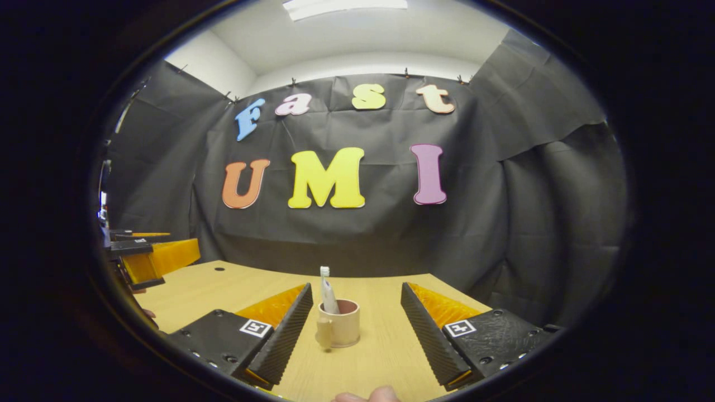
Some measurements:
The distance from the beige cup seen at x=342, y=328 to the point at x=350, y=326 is 1.5 centimeters.
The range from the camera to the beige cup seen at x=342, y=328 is 24.1 centimeters.
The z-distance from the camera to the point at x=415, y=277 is 67.6 centimeters.
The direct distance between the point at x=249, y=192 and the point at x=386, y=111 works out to 86.1 centimeters.
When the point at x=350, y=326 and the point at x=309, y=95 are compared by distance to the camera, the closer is the point at x=350, y=326.
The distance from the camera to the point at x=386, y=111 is 81.2 centimeters.
